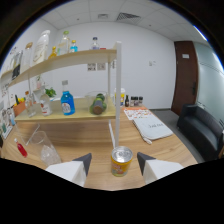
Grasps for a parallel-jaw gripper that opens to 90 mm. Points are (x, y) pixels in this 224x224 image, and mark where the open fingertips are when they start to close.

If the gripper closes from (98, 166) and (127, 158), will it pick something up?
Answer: No

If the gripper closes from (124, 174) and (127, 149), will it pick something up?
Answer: Yes

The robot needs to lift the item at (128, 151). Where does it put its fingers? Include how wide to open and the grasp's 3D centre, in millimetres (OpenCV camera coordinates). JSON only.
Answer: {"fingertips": [[107, 158], [134, 161]], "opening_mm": 75, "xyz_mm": [23, 127, 205]}

